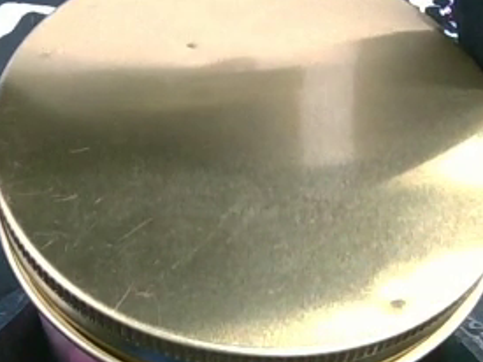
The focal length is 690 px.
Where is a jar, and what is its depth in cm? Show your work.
Location: (253, 167)
Opposite edges: (37, 28), (415, 360)
Span in pixels = √((415 - 37)² + (360 - 28)²) = 503 px
Actual span ≈ 7.9 cm
Distance = focal length · actual span / span in pixels = 690 · 7.9 / 503 = 10.8 cm
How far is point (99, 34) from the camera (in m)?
0.112
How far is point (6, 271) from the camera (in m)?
0.159
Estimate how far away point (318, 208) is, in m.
0.096
